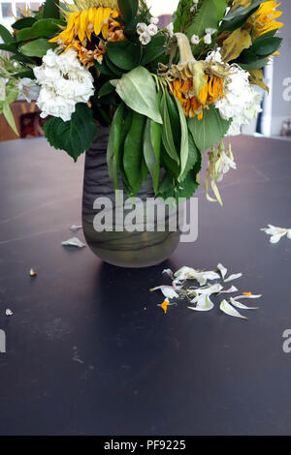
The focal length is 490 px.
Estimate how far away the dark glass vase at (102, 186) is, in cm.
84.0
